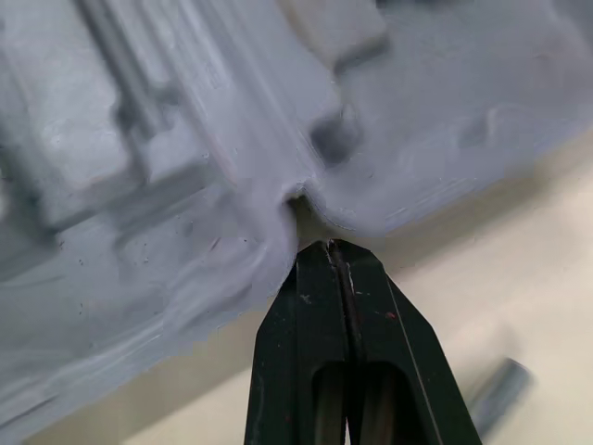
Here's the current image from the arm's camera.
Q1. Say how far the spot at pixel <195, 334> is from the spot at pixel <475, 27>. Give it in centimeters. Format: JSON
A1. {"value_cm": 11.7}

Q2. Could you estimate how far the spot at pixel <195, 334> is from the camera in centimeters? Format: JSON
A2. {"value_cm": 8.4}

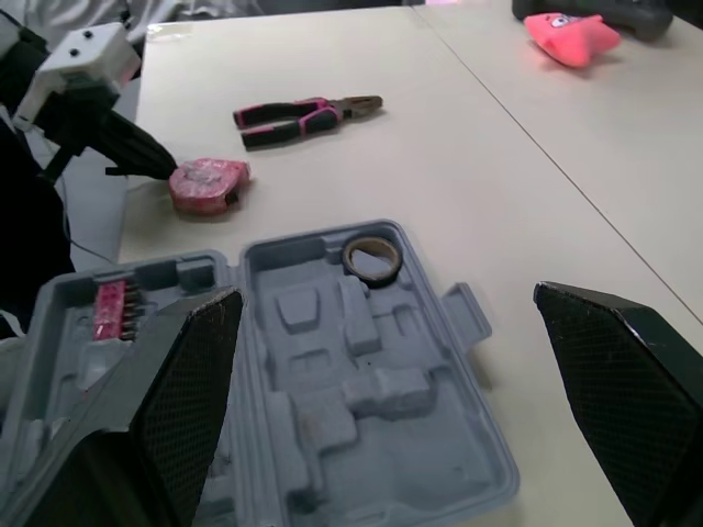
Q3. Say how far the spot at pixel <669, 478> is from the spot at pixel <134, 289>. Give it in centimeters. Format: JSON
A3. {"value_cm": 29.8}

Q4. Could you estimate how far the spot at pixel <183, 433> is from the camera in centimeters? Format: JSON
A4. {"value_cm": 6.8}

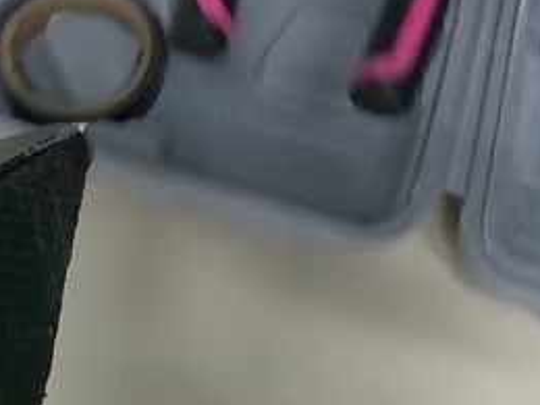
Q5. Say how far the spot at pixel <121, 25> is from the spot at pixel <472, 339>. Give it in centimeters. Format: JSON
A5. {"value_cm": 11.4}

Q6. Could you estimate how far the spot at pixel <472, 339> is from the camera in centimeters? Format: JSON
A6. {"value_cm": 19.1}

